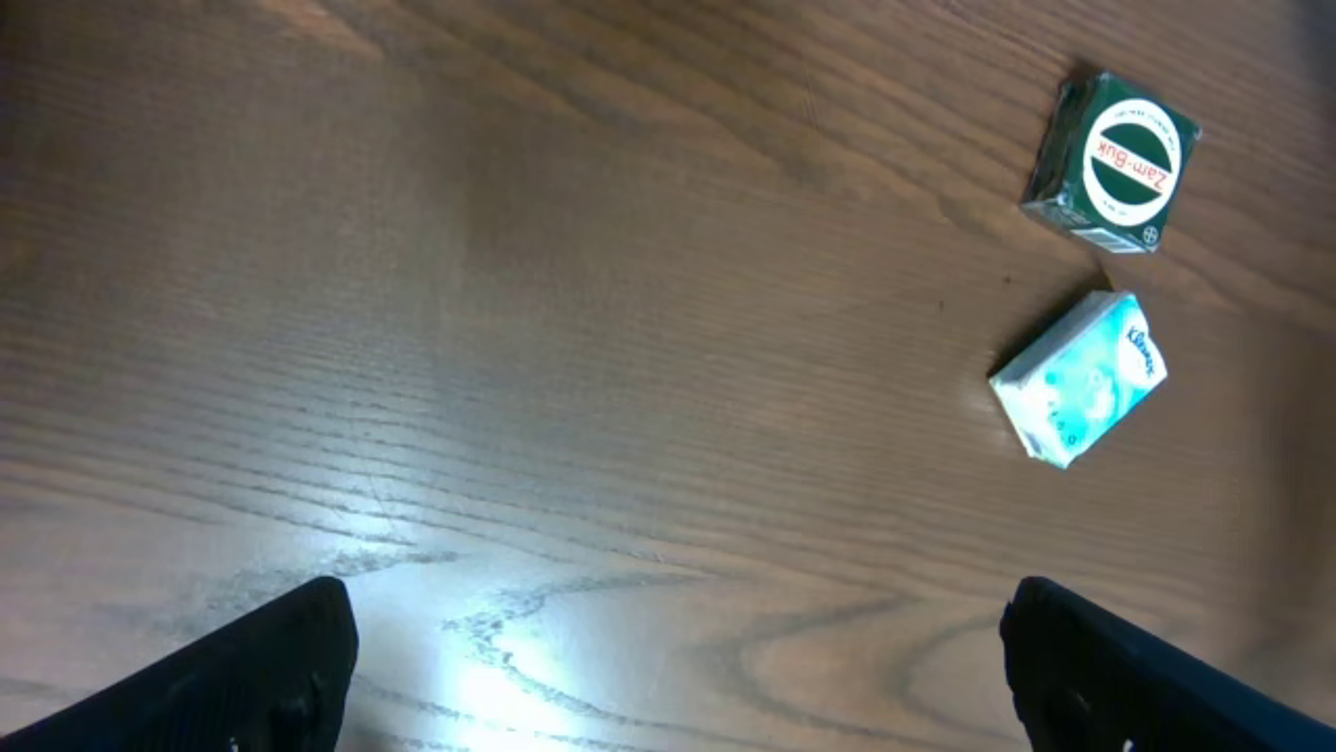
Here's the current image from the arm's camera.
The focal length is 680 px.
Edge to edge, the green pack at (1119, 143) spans 66 mm.
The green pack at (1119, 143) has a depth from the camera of 306 mm.
